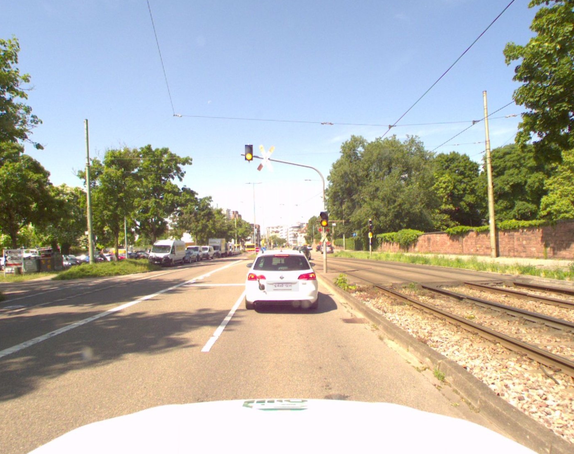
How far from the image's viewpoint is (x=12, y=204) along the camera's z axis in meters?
25.9

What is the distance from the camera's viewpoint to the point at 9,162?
89.6 ft

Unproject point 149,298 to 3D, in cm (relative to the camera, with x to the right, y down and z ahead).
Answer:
(-427, 218, 1212)

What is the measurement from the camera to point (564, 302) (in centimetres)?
918

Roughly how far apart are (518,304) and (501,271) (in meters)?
7.17

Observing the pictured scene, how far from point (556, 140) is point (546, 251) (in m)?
6.01

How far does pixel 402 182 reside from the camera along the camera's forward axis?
5851 cm

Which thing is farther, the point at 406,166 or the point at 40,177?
the point at 406,166

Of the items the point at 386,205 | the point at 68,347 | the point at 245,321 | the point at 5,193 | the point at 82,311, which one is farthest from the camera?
the point at 386,205

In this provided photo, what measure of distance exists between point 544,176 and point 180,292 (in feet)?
288

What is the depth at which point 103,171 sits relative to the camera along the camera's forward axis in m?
30.0

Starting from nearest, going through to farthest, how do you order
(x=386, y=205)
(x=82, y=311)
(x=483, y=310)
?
(x=483, y=310) < (x=82, y=311) < (x=386, y=205)

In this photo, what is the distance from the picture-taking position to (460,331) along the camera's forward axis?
693cm

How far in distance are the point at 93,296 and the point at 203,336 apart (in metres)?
8.69

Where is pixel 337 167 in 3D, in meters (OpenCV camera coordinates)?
(7.93, -9.20, 64.76)

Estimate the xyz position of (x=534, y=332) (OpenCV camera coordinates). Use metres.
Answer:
(4.19, 1.78, 6.91)

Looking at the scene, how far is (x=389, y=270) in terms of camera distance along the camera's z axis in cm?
2030

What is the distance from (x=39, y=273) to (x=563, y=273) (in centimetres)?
3444

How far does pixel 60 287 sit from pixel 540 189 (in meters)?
88.5

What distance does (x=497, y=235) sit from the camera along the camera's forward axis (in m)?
27.4

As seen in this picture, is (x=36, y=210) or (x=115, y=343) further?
(x=36, y=210)

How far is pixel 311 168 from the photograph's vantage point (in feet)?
66.7
